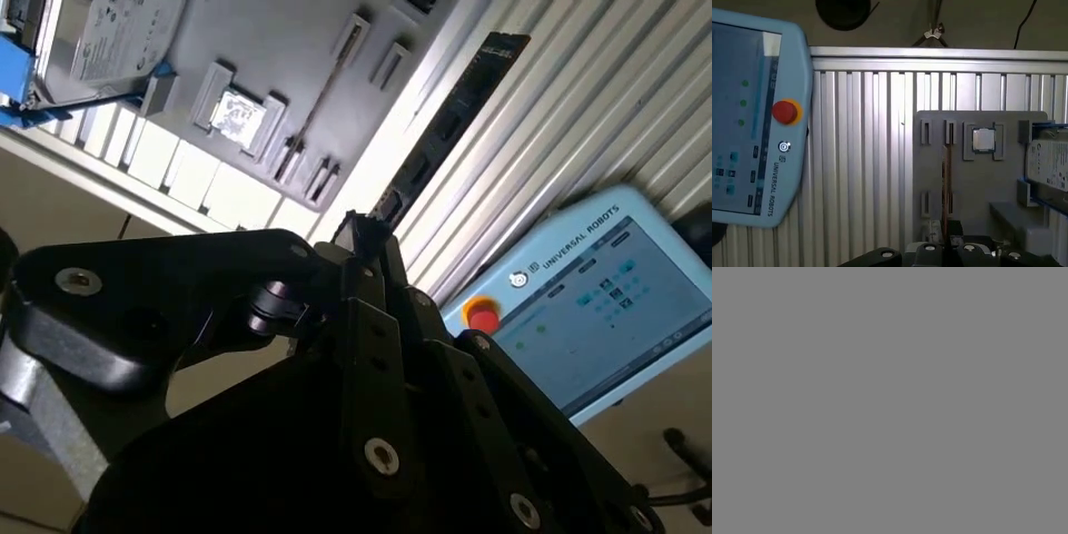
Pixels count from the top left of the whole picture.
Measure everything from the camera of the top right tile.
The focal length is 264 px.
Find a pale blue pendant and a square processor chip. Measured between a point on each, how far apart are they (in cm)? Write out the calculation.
Pale blue pendant: at (741, 118), depth ≈ 36.7 cm
Square processor chip: at (982, 140), depth ≈ 39.5 cm
Offset in the image plane ≈ 34.7 cm
Depth offset = 39.5 - 36.7 = 2.8 cm
Straight-line distance = √(offset in the image plane² + depth offset²) = √(34.7² + 2.8²) = 34.8 cm
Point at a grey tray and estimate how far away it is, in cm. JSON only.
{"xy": [987, 186], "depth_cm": 41.2}
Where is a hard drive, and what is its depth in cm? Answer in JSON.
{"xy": [1060, 172], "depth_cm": 31.6}
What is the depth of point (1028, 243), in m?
0.279
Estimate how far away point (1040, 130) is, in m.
0.363
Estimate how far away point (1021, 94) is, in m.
0.410
